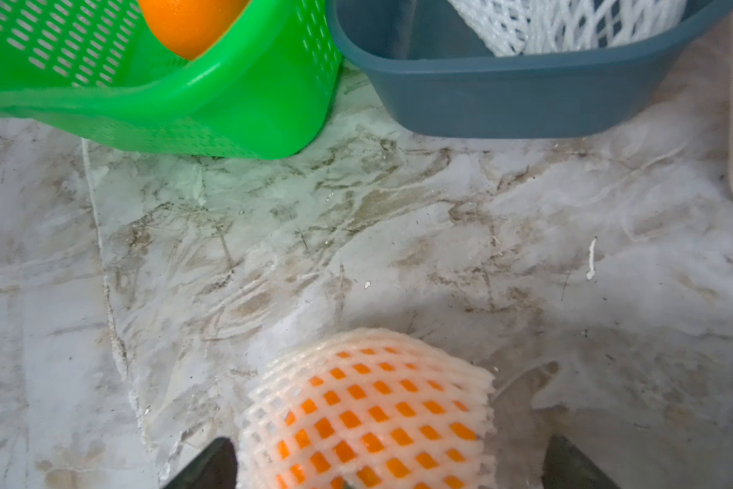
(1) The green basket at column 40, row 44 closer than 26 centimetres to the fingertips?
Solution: No
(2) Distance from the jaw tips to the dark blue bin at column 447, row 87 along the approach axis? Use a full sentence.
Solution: Depth-wise, along the approach, the dark blue bin lies in front of the fingers by 10.1 centimetres.
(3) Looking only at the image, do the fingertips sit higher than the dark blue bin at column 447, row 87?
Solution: No.
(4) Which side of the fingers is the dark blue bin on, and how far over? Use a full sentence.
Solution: I need to move sideways to line up with the dark blue bin, and the move is 2.3 centimetres right.
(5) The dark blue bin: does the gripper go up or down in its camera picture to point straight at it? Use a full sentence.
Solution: To be aimed dead at the dark blue bin, I should move in my camera view up.
